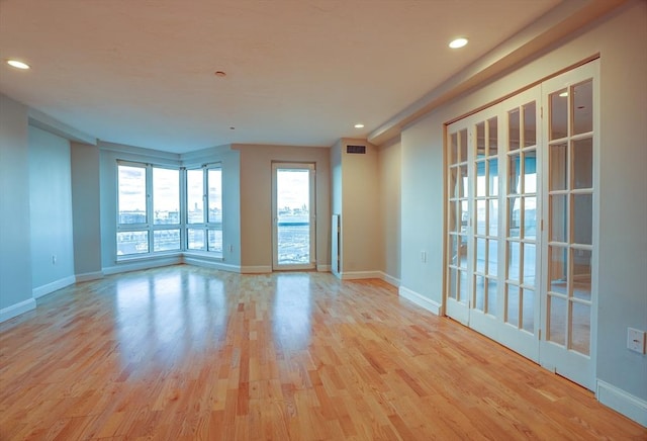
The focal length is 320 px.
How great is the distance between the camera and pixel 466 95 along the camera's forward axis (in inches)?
127

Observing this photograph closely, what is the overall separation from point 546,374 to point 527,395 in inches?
15.8

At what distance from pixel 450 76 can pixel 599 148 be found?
1.56 m

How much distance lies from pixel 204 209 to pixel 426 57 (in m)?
5.85

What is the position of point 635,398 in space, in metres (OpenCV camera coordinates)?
(1.77, 1.01, 1.79)

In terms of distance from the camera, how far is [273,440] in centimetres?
166

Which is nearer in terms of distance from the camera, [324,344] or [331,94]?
[324,344]

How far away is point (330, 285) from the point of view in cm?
530

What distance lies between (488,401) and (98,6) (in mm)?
3545

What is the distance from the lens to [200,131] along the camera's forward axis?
5.36 metres

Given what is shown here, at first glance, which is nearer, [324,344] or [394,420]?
[394,420]

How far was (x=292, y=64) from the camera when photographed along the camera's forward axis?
2.85 m

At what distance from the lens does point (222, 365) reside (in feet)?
8.18

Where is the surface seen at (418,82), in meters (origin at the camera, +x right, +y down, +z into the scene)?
(0.97, -1.42, 3.26)

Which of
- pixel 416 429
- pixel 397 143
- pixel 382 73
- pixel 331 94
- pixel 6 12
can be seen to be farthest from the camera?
pixel 397 143

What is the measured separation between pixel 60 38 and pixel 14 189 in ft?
7.50

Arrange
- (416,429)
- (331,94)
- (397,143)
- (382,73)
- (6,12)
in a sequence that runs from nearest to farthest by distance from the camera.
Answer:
(416,429) < (6,12) < (382,73) < (331,94) < (397,143)

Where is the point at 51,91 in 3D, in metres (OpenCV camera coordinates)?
(-3.00, -1.42, 3.48)

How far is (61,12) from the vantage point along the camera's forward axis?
209 cm

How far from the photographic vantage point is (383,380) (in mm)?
2250

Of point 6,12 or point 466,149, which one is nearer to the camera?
point 6,12

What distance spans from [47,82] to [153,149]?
3616 millimetres

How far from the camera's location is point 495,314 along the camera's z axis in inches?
115
